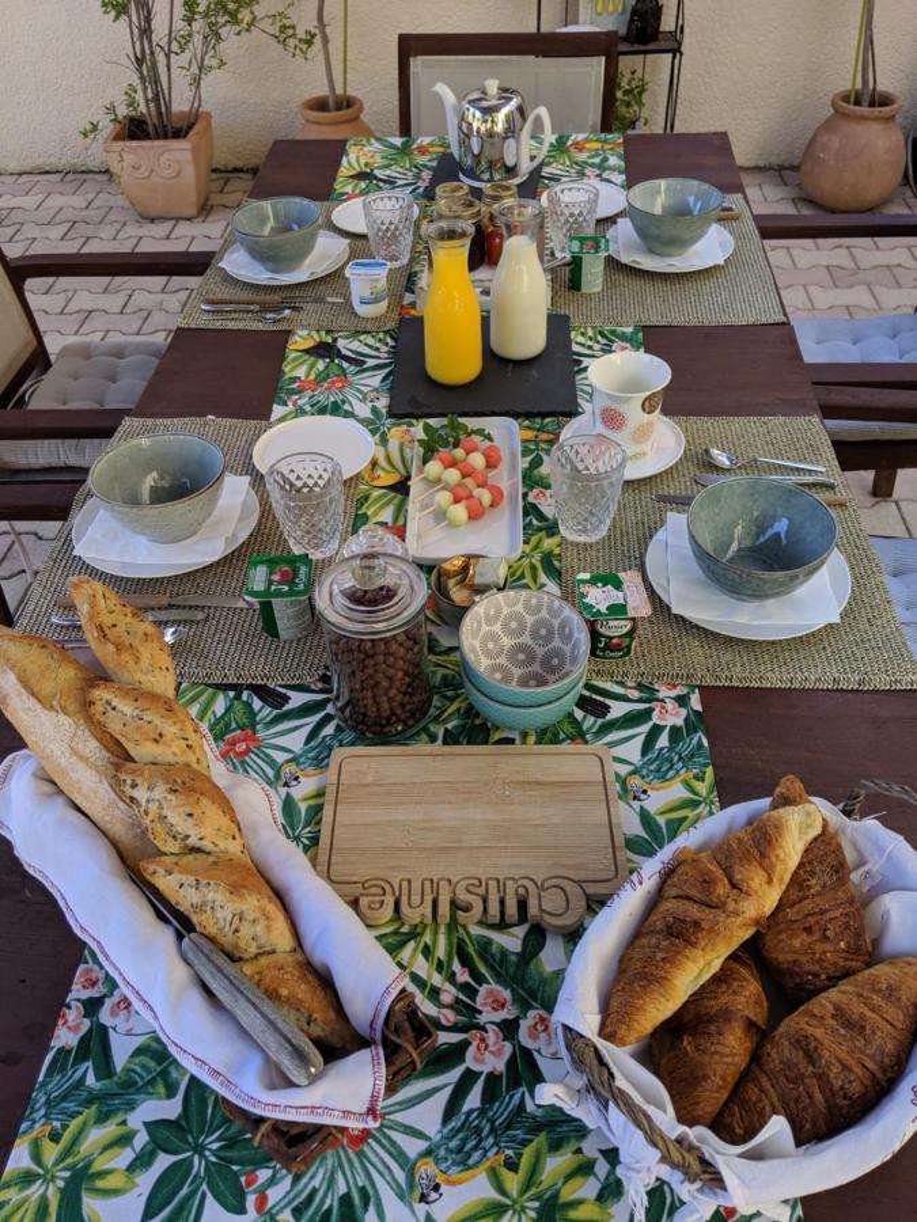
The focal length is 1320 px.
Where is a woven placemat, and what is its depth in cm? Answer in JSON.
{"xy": [220, 629], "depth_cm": 128.9}
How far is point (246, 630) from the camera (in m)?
1.288
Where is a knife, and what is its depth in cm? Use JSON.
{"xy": [242, 997], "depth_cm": 91.0}
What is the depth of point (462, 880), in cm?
107.3
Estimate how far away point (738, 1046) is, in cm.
91.4
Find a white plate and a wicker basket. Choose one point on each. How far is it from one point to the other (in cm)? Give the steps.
White plate: pixel (735, 627), depth ~ 125.0 cm
Wicker basket: pixel (326, 1137), depth ~ 89.6 cm
Offset across the image ~ 49.1 cm
Depth offset = 125.0 - 89.6 = 35.4 cm
Distance = sqrt(offset across the image**2 + depth offset**2) = sqrt(49.1**2 + 35.4**2) = 60.5 cm
